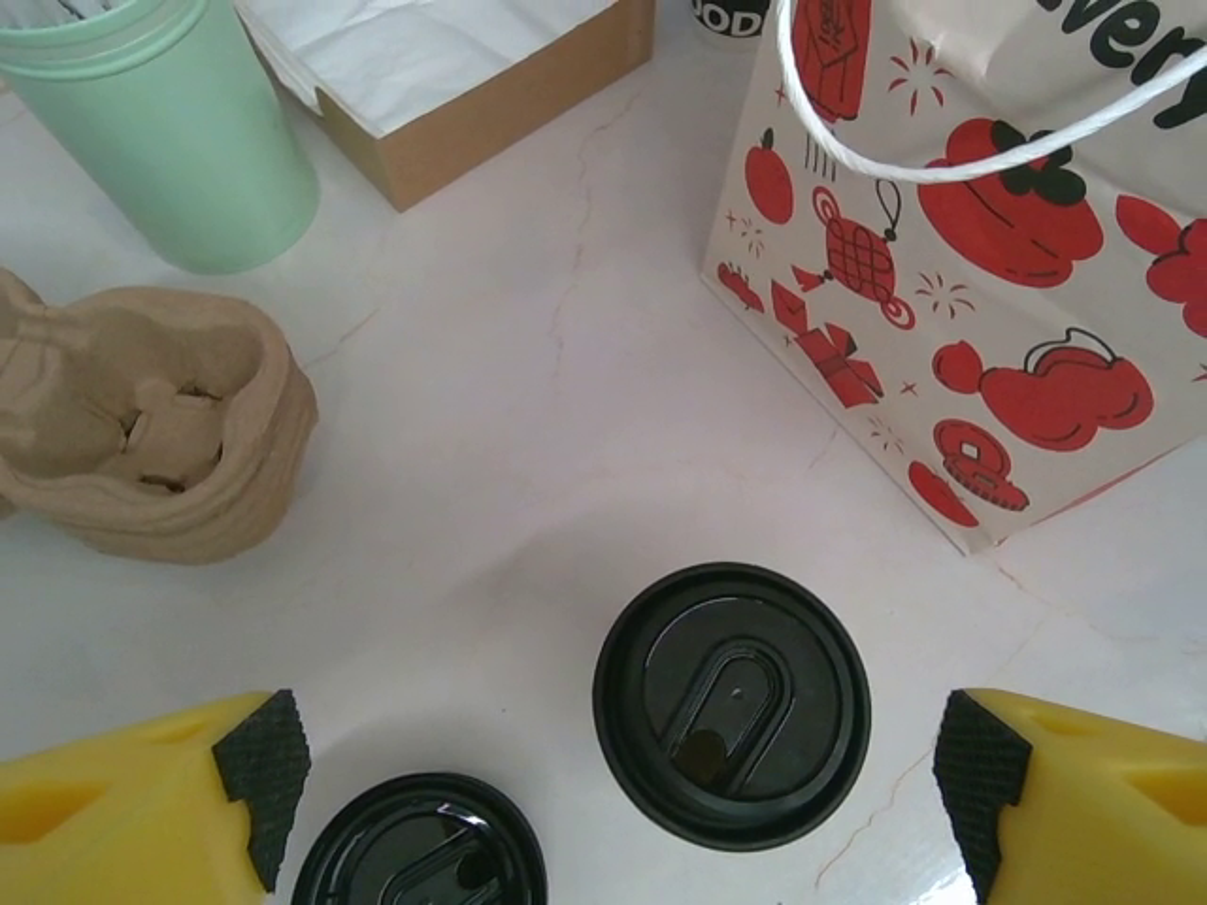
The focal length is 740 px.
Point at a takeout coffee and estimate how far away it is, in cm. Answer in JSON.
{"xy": [732, 702], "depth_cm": 22.8}
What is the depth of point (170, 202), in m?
0.375
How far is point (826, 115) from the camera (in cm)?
26.0
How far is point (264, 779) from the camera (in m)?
0.085
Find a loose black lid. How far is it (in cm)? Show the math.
Location: (419, 851)
Endpoints: (317, 839), (536, 839)
Span in the image = 536 - 317 = 219 px
True span ~ 8.1 cm
Distance from the camera = focal length * true span / span in the image = 740 * 8.1 / 219 = 27.4 cm
